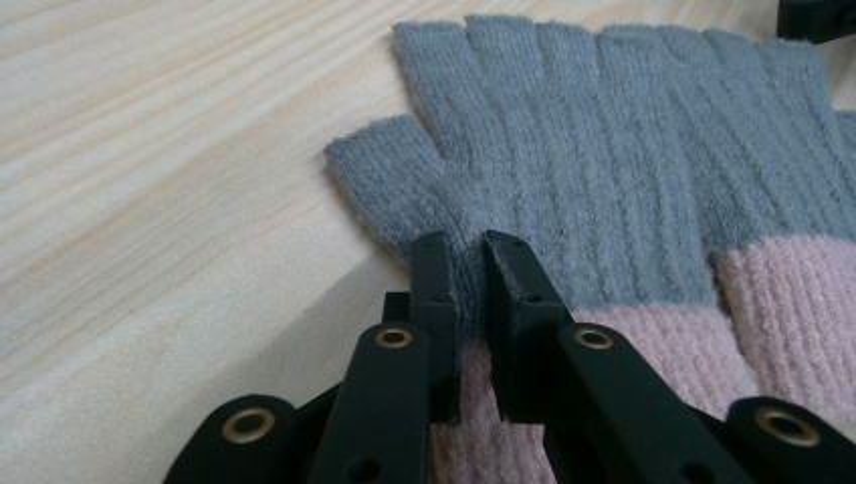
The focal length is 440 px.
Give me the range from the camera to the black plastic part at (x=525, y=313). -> 9.1 cm
